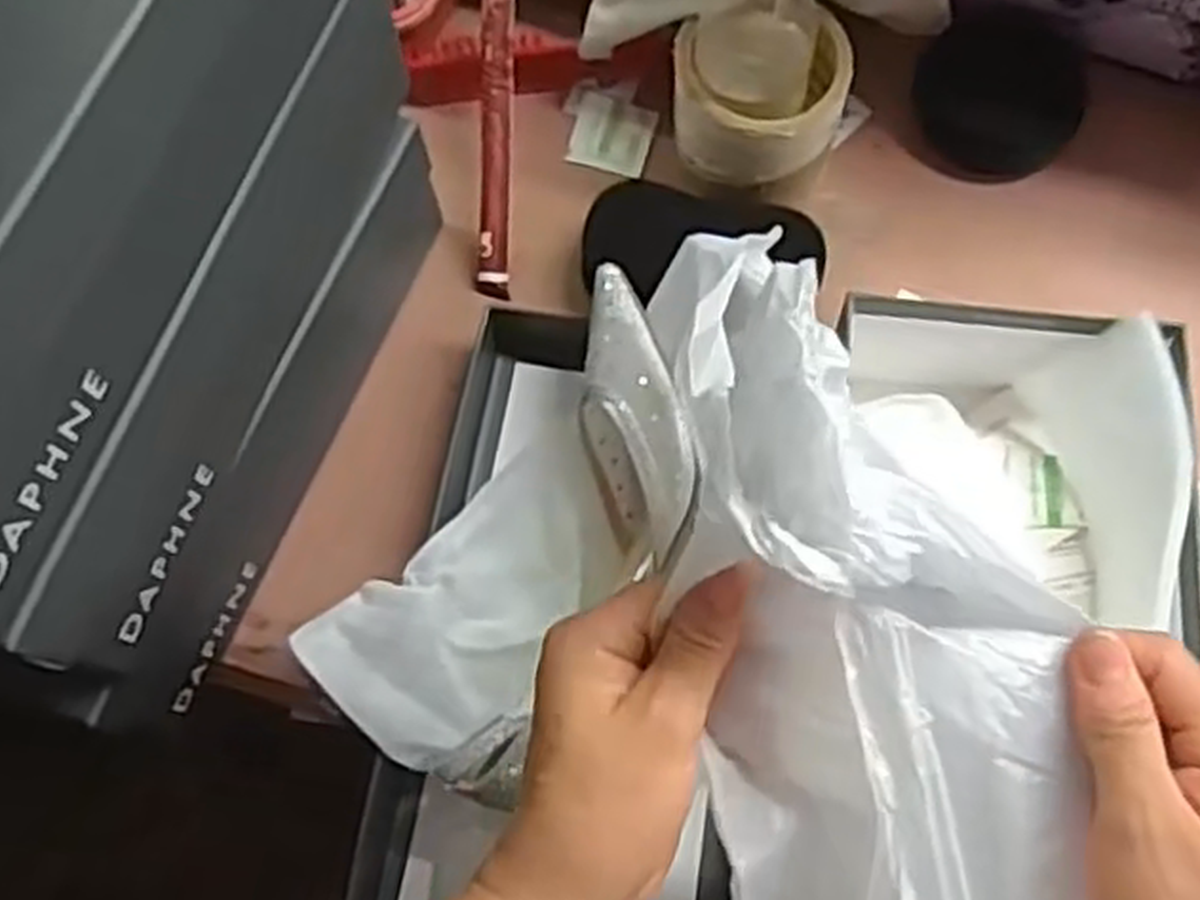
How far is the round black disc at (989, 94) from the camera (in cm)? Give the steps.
Opposite edges: (909, 92), (1089, 90)
Actual size ≈ 10.2 cm
Apparent size = √((1089 − 909)² + (92 − 90)²) = 180 px
Focal length ≈ 1160 px
Depth = focal length × actual size / apparent size = 1160 × 10.2 / 180 = 65.7 cm
